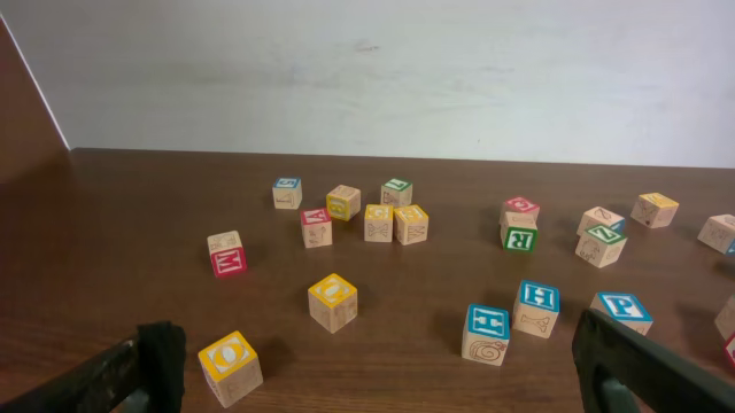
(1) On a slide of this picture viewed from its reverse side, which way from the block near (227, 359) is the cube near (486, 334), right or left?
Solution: left
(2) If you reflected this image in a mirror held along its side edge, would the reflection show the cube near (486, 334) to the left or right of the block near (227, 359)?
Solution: left
